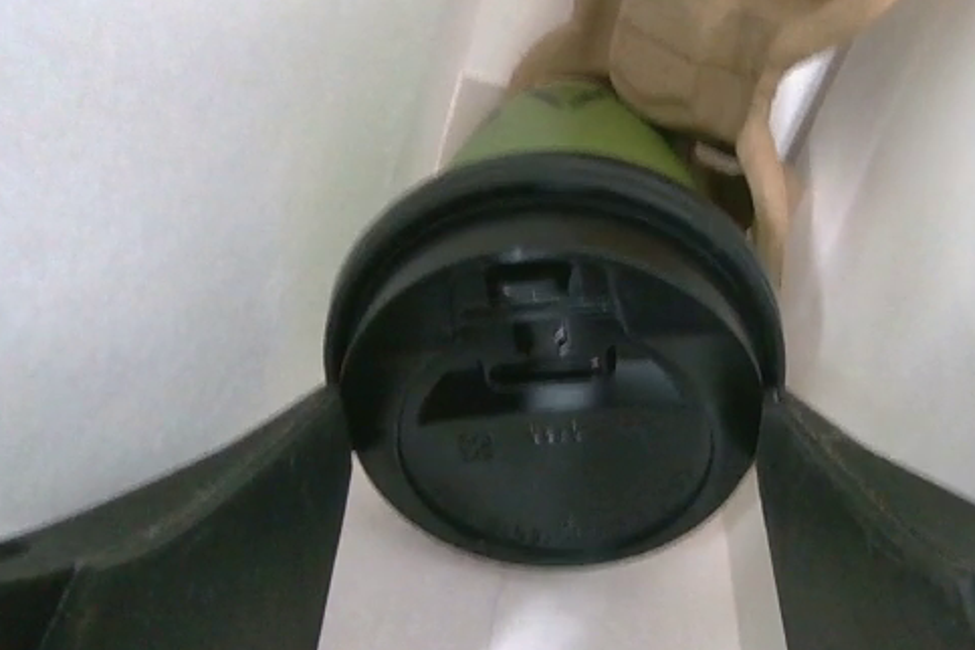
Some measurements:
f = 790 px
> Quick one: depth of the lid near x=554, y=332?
Roughly 133 millimetres.
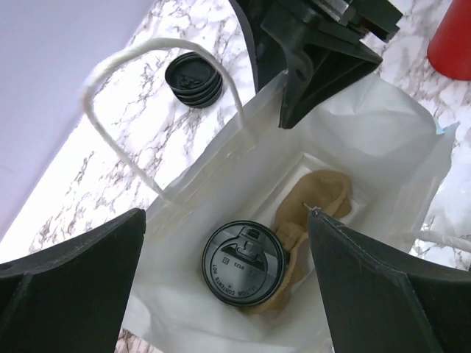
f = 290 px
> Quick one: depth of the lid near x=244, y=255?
Roughly 297 millimetres.
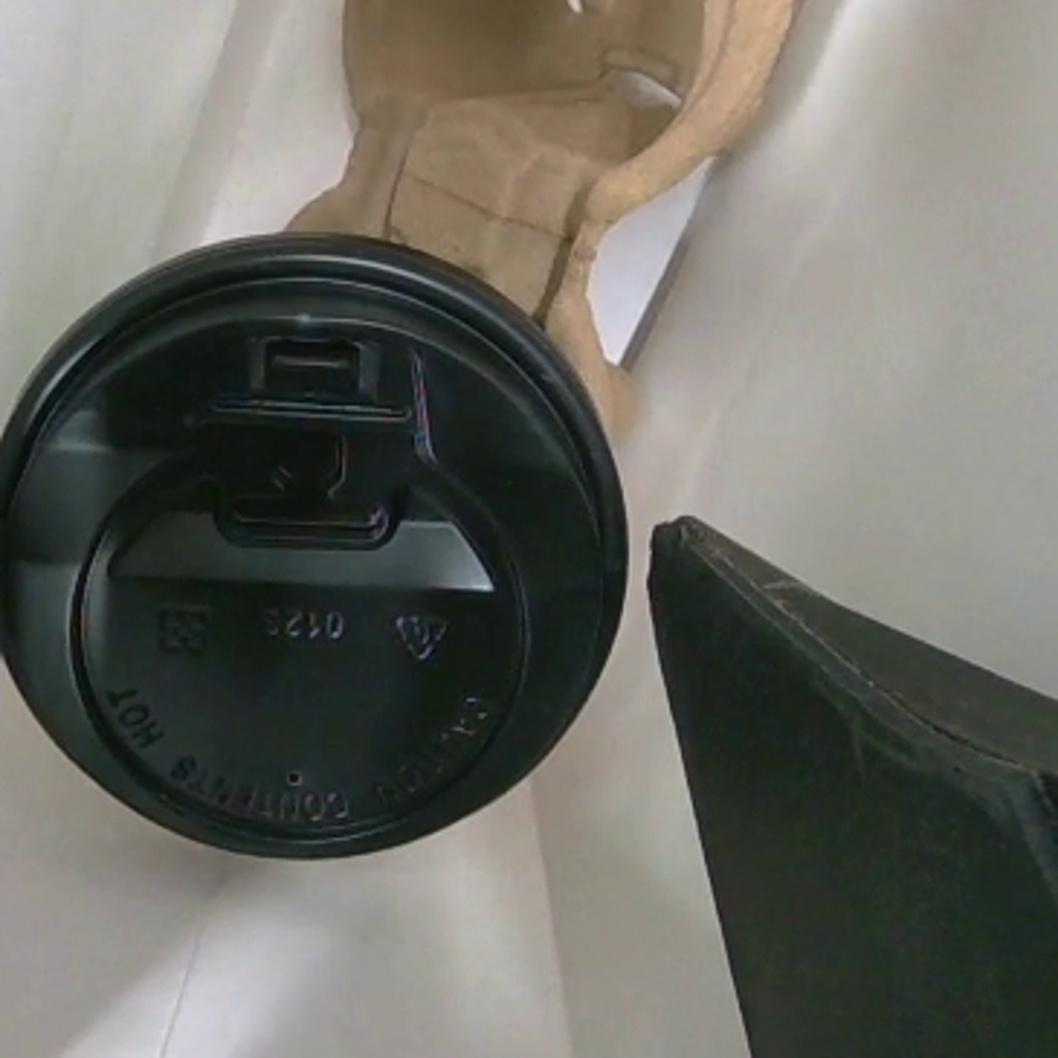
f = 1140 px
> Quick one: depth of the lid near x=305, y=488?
Roughly 141 millimetres.
